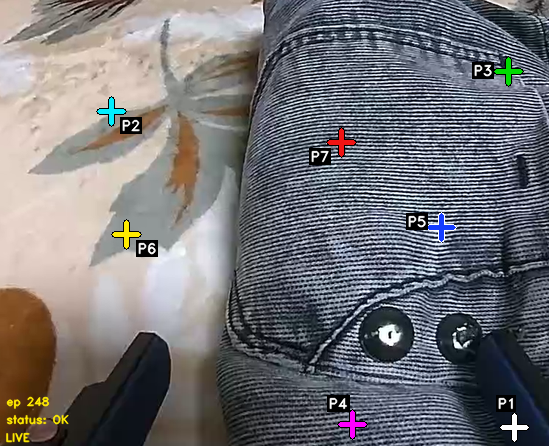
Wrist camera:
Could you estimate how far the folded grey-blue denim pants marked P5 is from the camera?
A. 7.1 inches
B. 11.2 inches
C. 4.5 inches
C
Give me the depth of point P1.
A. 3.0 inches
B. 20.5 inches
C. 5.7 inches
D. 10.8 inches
A
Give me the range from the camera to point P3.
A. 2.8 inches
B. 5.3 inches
B
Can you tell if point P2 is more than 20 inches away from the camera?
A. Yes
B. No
B
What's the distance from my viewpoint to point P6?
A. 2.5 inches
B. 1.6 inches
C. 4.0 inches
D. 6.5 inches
D
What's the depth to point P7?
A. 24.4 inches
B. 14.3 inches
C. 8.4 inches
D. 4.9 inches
D
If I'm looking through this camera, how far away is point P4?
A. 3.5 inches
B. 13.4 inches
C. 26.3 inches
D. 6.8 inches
A
